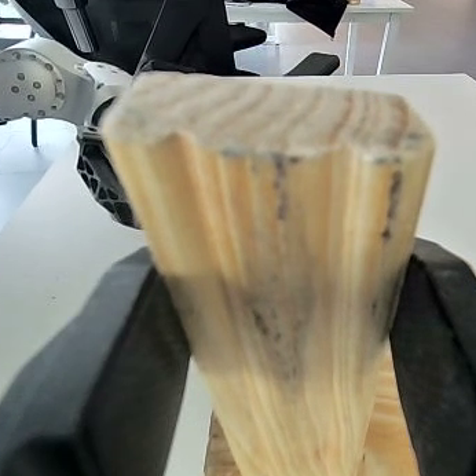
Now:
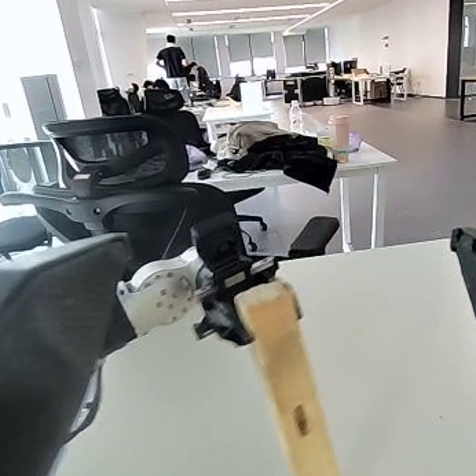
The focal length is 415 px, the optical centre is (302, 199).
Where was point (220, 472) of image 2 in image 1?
hidden
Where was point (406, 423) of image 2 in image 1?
hidden
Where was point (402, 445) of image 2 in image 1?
hidden
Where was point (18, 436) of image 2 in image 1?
on the gripper
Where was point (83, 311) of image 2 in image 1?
on the gripper
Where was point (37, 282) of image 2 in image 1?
on the gripper
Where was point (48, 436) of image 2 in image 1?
on the gripper
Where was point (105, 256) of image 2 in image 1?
on the gripper
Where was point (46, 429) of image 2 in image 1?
on the gripper
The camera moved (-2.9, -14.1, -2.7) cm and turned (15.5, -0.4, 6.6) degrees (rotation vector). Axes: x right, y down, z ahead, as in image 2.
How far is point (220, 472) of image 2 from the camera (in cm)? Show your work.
Match in image 1: hidden, so can't triangulate
Depth by eye ≈ 42.6 cm
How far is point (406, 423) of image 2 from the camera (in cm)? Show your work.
Match in image 1: hidden, so can't triangulate
Depth by eye ≈ 45.7 cm
